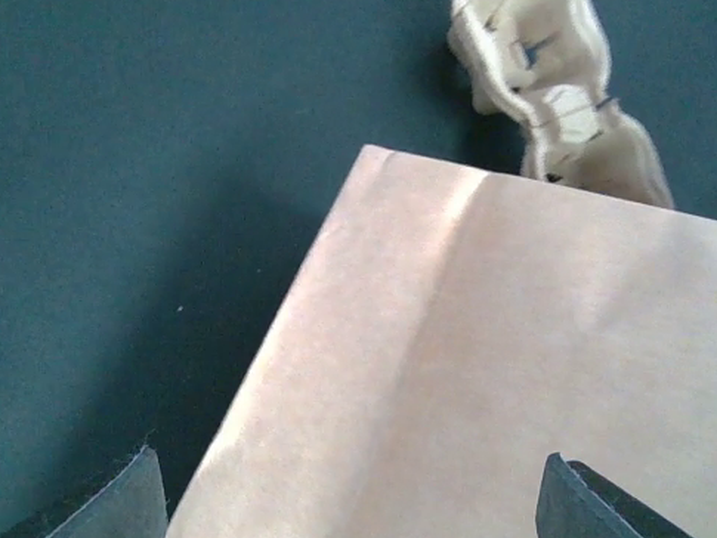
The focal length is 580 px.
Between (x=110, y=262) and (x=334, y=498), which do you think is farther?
(x=110, y=262)

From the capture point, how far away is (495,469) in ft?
0.576

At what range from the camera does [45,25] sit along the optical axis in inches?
11.68

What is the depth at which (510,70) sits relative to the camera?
40.1 centimetres

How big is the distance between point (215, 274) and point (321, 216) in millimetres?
71

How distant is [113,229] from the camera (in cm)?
29.3

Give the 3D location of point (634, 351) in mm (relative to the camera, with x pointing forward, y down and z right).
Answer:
(179, 25, 86)

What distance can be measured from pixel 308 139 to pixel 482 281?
6.87 inches

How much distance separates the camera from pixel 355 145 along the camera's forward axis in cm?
35.6

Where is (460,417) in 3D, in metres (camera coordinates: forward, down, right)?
(0.188, 0.049, 0.033)

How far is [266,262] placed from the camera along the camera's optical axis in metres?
0.322

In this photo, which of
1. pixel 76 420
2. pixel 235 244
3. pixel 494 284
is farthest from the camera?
pixel 235 244

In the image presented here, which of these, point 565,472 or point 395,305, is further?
point 395,305

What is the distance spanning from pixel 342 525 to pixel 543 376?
8.1cm

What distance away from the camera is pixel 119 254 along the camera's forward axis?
0.292 meters

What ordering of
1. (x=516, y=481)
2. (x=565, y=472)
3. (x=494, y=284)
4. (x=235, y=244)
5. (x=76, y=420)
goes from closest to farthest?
(x=565, y=472) < (x=516, y=481) < (x=494, y=284) < (x=76, y=420) < (x=235, y=244)

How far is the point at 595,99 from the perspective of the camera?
38.0 cm

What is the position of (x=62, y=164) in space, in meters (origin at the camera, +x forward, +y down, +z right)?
(0.289, -0.052, -0.149)

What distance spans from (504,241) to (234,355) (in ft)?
0.531

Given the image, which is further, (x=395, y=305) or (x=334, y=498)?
(x=395, y=305)

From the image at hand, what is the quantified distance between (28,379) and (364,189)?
0.181 m

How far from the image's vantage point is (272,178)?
332mm

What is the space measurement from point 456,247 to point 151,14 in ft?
0.736
